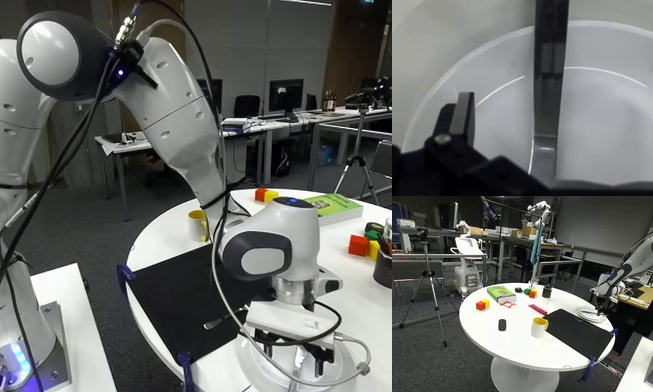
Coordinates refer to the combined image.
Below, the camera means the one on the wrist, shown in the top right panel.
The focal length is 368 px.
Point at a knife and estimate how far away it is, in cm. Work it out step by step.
Pixel: (553, 8)
Endpoints: (534, 34), (567, 36)
Span in the image = sqrt((567 - 534)**2 + (36 - 34)**2) = 33 px
Actual span ~ 1.5 cm
Depth = focal length * actual span / span in the image = 368 * 1.5 / 33 = 16.7 cm
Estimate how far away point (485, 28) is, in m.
0.192
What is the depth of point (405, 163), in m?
0.110
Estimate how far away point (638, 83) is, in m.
0.192
